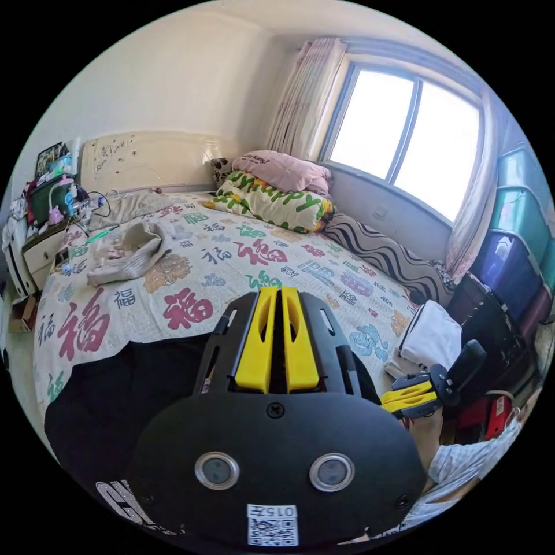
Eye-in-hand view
| more remote of the spot at pixel (183, 385) and the spot at pixel (316, 272) | The spot at pixel (316, 272) |
| more remote of the spot at pixel (326, 228) and the spot at pixel (393, 340) | The spot at pixel (326, 228) |
| more remote of the spot at pixel (156, 166) and the spot at pixel (236, 251) | The spot at pixel (156, 166) |
| the spot at pixel (290, 237) depth (from camera) | 103.7cm |
| 3D distance between the spot at pixel (183, 385) and the spot at pixel (236, 251) | 57.0cm |
| distance from the spot at pixel (393, 340) to the spot at pixel (156, 166) | 227.7cm |
